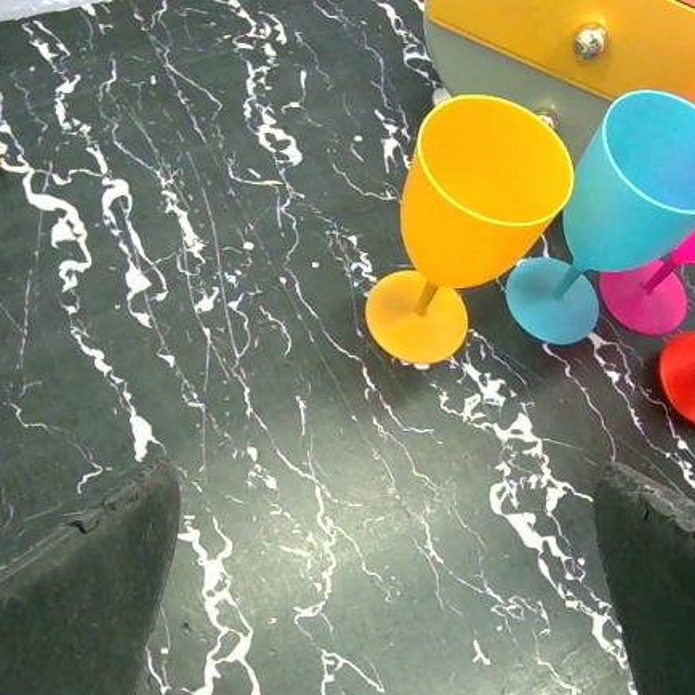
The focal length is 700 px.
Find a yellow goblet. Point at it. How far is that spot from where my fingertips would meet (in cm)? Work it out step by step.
Where the fingertips would meet: pixel (384, 473), depth ≈ 14.9 cm
Yellow goblet: pixel (490, 175), depth ≈ 40.1 cm
Forward = object depth − fingertip depth = 40.1 − 14.9 = 25.2 cm
Right of the fingertips ≈ 5.7 cm
Down from the fingertips ≈ -14.3 cm
Distance = √(forward² + right² + down²) = √(25.2² + 5.7² + (-14.3)²) = 29.5 cm
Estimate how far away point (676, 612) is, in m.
0.105
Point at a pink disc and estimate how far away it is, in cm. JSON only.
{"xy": [646, 311], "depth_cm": 53.8}
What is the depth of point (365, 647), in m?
0.404
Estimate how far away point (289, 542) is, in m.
0.418
